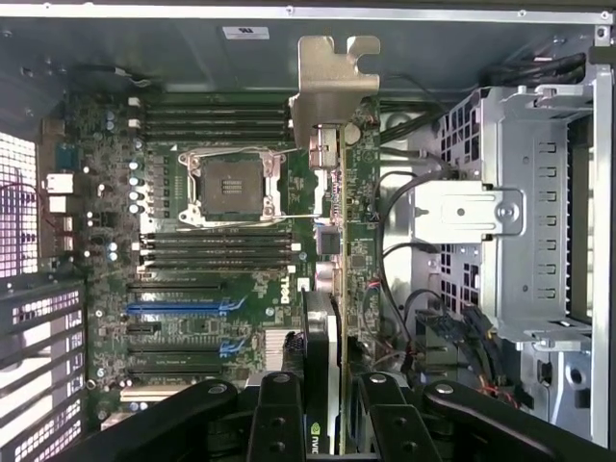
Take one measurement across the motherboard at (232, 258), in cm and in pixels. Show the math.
Physical span ~ 28.8 cm
Endpoints: (75, 260), (373, 257)
Apparent span = sqrt((373 - 75)**2 + (260 - 257)**2) = 298 px
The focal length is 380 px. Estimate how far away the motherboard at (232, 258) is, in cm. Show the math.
Depth = focal length * physical span / apparent span = 380 * 28.8 / 298 = 36.7 cm
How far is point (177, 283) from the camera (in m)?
0.36
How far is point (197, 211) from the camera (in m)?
0.36
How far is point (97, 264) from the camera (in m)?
0.36
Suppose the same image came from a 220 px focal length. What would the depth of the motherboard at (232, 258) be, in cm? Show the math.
Depth = focal length * physical span / apparent span = 220 * 28.8 / 298 = 21.3 cm
